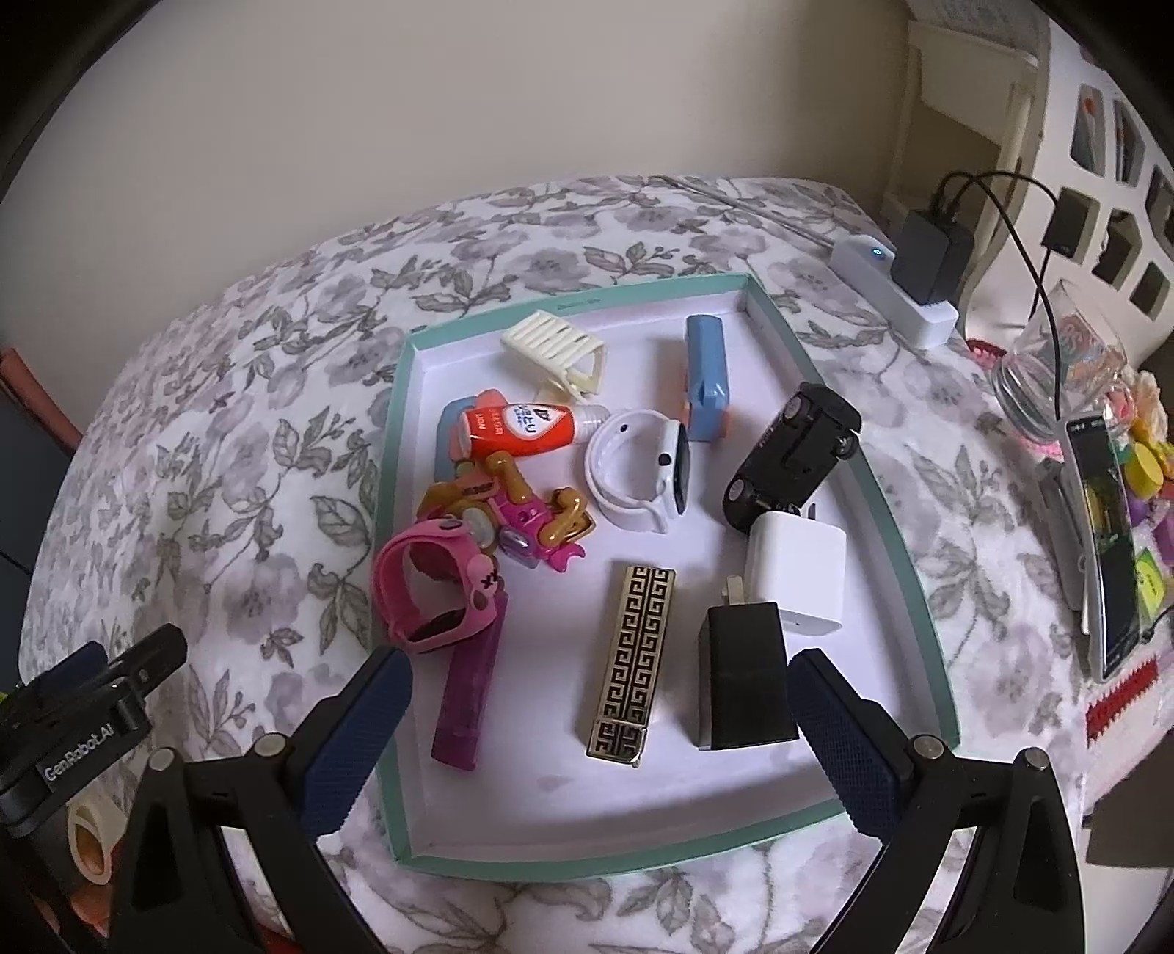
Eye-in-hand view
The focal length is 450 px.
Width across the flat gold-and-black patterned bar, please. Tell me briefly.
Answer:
About 0.02 m.
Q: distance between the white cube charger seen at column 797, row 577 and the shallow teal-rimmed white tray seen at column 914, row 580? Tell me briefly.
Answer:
Roughly 0.06 m.
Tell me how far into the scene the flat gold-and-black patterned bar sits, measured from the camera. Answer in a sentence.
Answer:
I'd estimate 0.16 m.
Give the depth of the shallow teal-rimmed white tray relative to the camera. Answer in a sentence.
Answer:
It's about 0.15 m away.
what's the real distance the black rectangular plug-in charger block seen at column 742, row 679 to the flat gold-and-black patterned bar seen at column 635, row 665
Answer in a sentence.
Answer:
I'd say 0.04 m.
